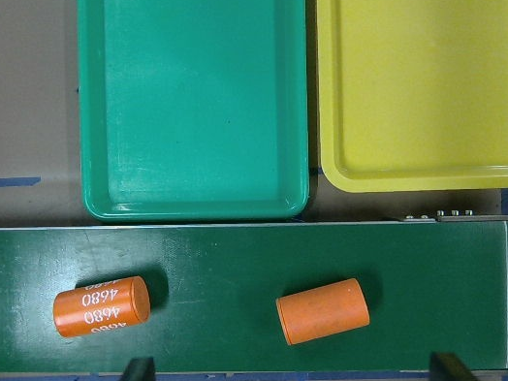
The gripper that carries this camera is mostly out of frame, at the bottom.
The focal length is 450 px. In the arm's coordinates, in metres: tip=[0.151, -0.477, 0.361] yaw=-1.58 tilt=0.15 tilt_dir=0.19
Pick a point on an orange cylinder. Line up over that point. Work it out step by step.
Orange cylinder: at (334, 308)
Where the gripper would land: (278, 269)
Error right in the picture: about 0.053 m
Error up in the picture: about -0.036 m
Picture right, in the arm's axes = (cos(yaw), sin(yaw)) = (cos(-1.58), sin(-1.58)) = (-0.009, -1.000)
Picture up, in the arm's axes = (-sin(yaw), cos(yaw)) = (1.000, -0.009)
Move = error right * picture right + error up * picture up = 0.053 * (-0.009, -1.000) + (-0.036) * (1.000, -0.009) = (-0.036, -0.053) m
New position = tip + move = (0.151, -0.477) + (-0.036, -0.053) = (0.115, -0.530) m
Distance to move = sqrt((-0.036)^2 + (-0.053)^2) = 0.064 m
Lined up before moving (within 0.02 m)? 0.064 >= 0.02, so no
